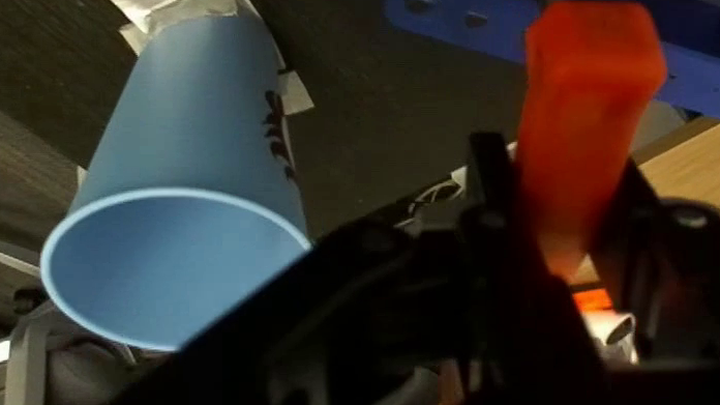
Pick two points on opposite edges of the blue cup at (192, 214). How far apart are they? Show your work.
Physical size ≈ 13.3 cm
Opposite edges: (128, 344), (274, 48)
Size in pixels = √((274 − 128)² + (344 − 48)²) = 330 px
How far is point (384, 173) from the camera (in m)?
0.424
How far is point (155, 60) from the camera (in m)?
0.299
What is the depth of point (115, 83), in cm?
35.9
